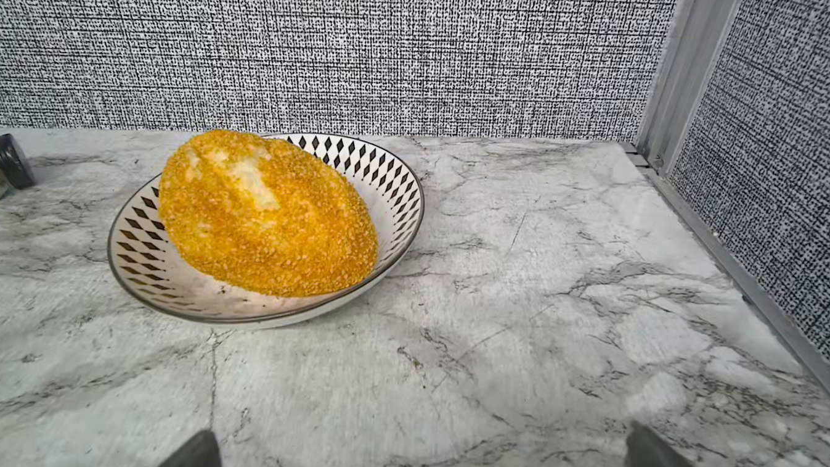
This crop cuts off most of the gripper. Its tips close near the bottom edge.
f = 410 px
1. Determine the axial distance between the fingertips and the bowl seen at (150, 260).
6.5 inches along the approach axis.
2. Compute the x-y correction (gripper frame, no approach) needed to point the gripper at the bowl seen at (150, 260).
It's 7.1 inches to the left and 2.1 inches down in the gripper's frame.
